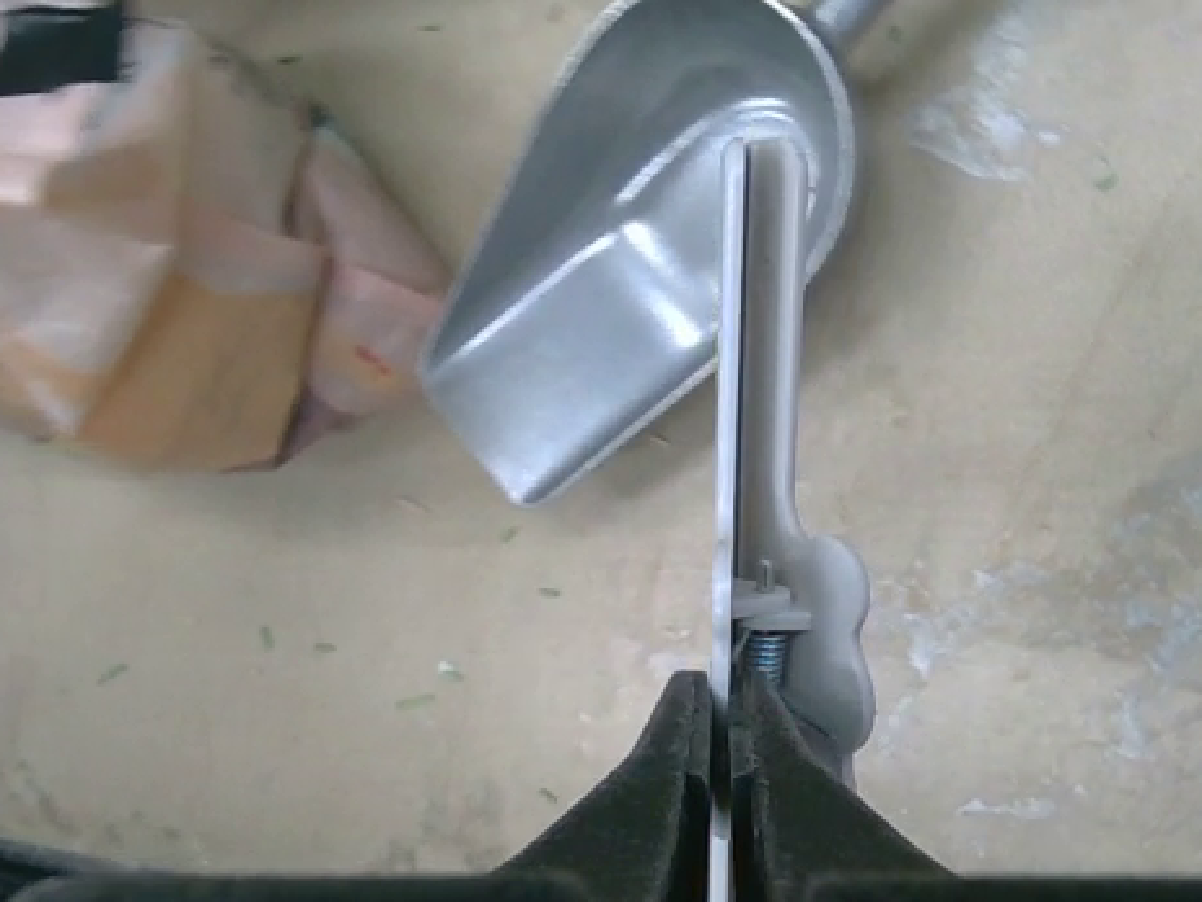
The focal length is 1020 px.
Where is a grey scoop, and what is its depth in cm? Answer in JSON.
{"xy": [576, 330], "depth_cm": 28.2}
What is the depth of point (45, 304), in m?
0.206
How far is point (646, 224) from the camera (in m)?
0.283
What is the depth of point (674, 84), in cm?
25.0
